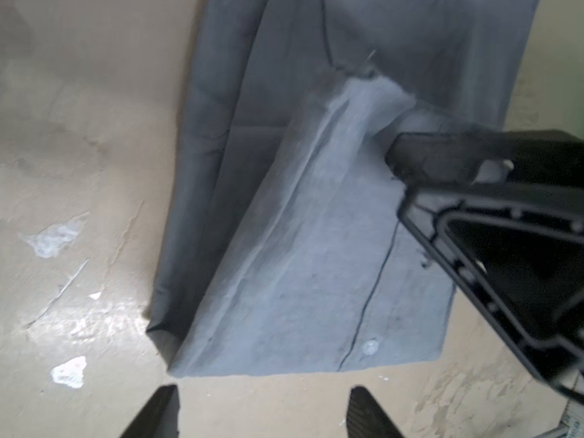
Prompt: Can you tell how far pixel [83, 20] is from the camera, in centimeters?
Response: 13.6

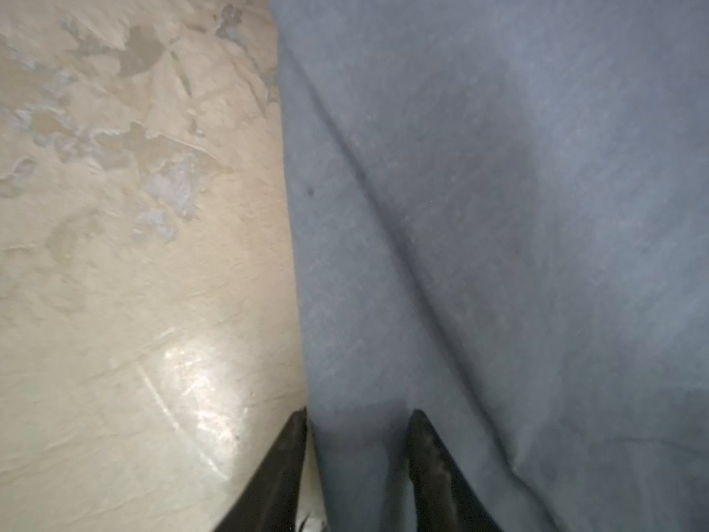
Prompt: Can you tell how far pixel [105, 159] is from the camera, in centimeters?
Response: 10.7

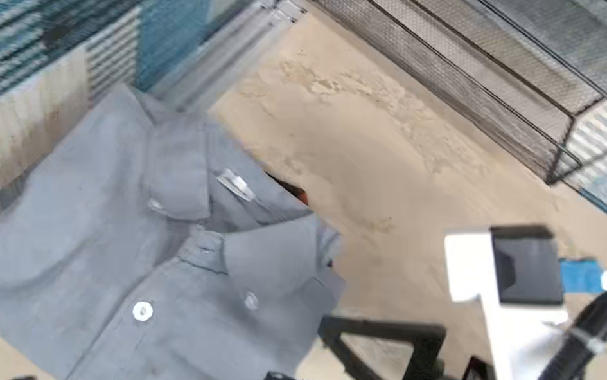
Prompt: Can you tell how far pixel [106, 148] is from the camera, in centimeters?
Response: 32.6

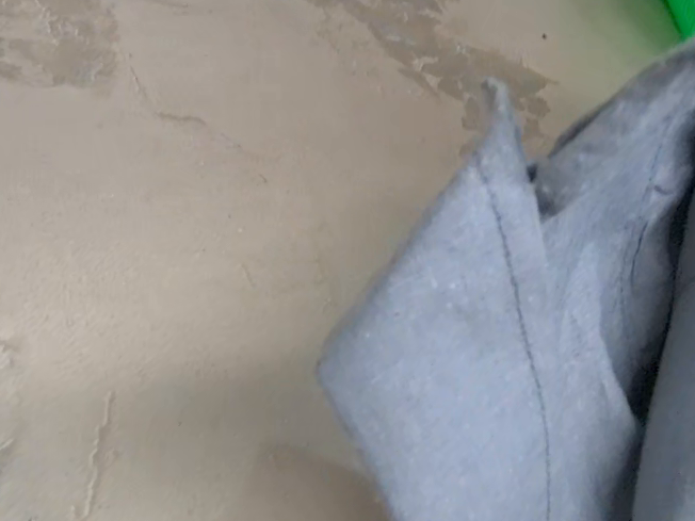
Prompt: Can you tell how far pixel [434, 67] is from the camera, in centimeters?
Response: 39.3

